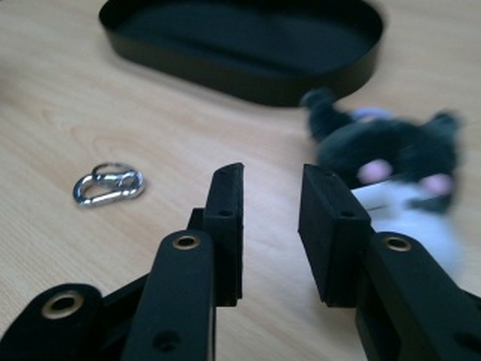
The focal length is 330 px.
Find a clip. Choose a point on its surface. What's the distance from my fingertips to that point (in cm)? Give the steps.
Where the fingertips would meet: at (271, 199), depth: about 11.2 cm
Clip: at (108, 185), depth: about 21.9 cm
Forward = object depth - fingertip depth = 21.9 - 11.2 = 10.7 cm
Right of the fingertips: about -10.1 cm
Down from the fingertips: about -0.3 cm
Straight-line distance = sqrt(forward^2 + right^2 + down^2) = sqrt(10.7^2 + (-10.1)^2 + (-0.3)^2) = 14.7 cm
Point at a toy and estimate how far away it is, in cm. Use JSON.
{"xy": [393, 161], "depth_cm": 15.2}
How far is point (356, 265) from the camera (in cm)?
7.8
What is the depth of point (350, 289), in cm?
8.0
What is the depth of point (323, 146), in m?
0.172
